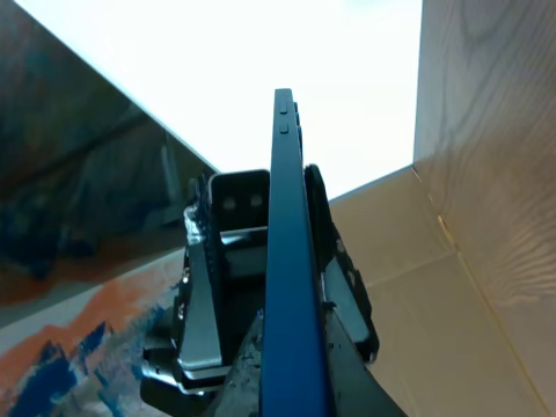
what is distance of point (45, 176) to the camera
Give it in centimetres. 93.2 centimetres
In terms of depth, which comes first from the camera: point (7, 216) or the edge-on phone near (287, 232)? the edge-on phone near (287, 232)
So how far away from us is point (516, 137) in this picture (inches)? 14.3 inches
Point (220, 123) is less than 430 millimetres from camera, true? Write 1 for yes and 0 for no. 0
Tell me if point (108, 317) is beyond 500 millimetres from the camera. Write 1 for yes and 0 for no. 1
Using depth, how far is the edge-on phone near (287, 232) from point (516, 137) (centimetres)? 36.7 centimetres
